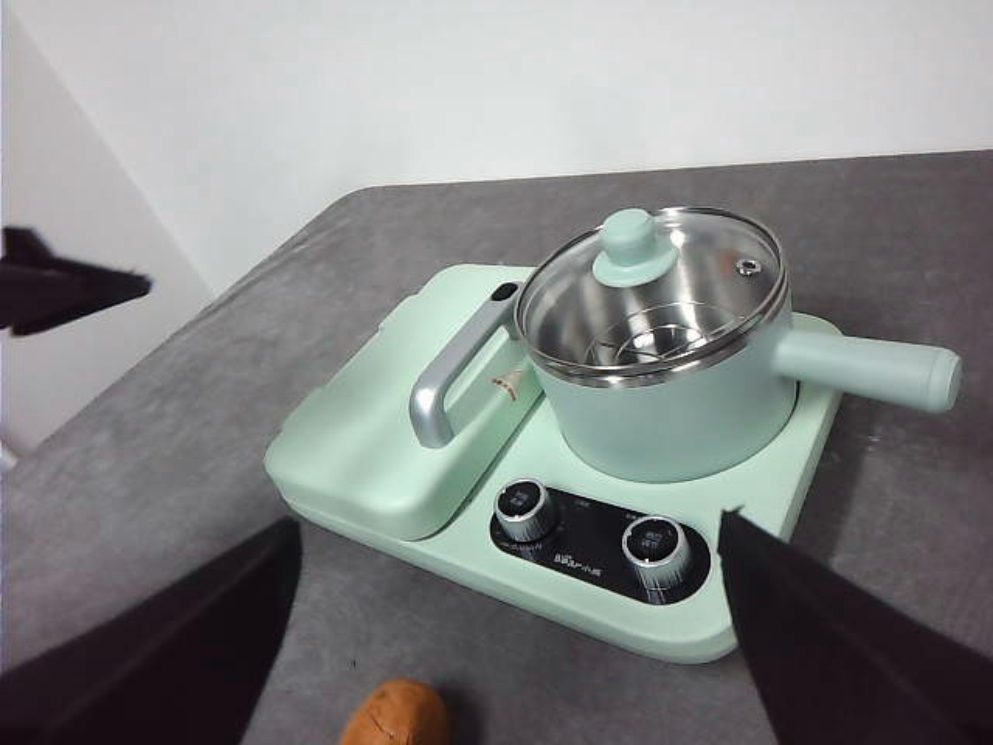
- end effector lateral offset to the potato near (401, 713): Left: 57 millimeters
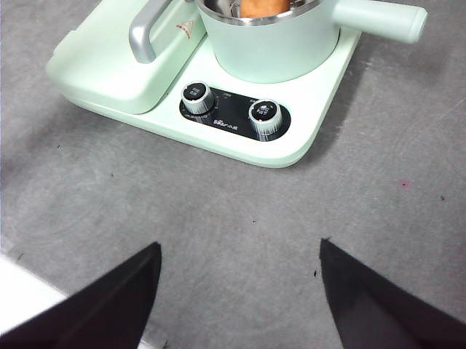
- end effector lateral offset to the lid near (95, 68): Left: 172 millimeters
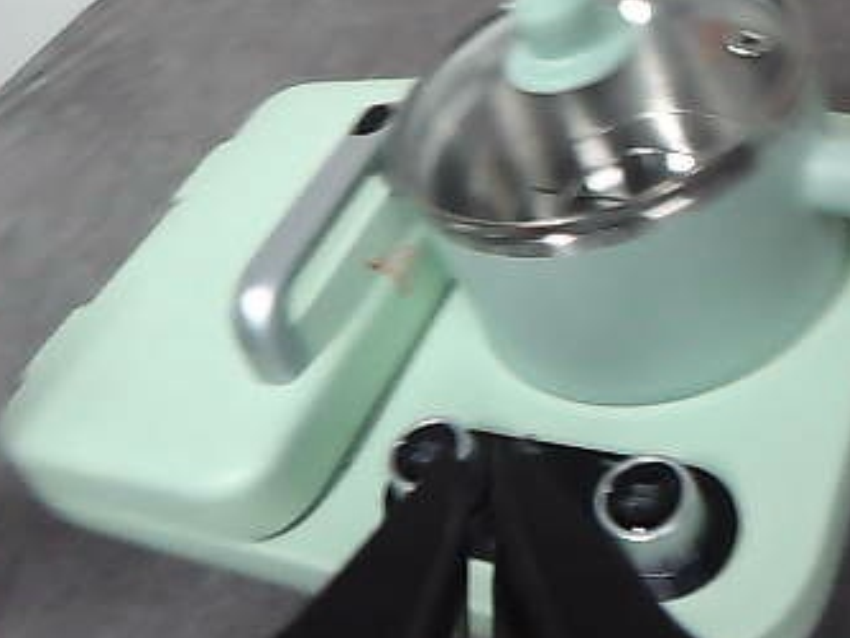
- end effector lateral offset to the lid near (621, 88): Right: 51 millimeters
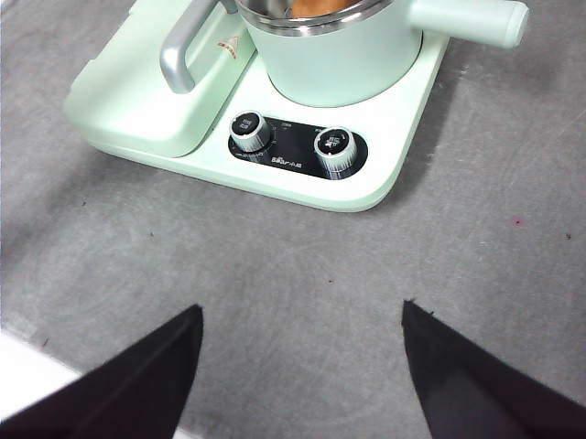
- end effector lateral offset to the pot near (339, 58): Right: 30 millimeters
